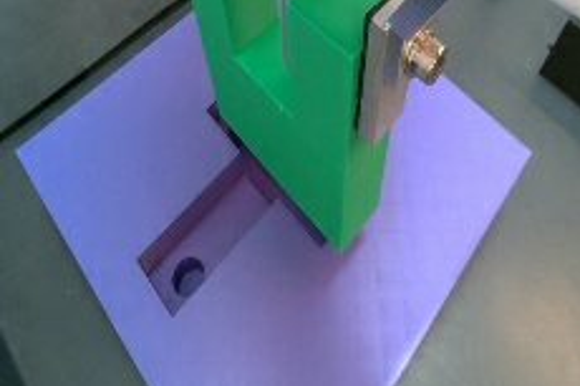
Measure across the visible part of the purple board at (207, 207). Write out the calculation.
Real size: about 24.1 cm
Edge pixels: (59, 119), (422, 337)
Size in the image = sqrt((422 - 59)^2 + (337 - 119)^2) = 423 px
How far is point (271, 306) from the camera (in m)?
0.207
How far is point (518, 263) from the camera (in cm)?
27.9
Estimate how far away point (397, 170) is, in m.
0.244
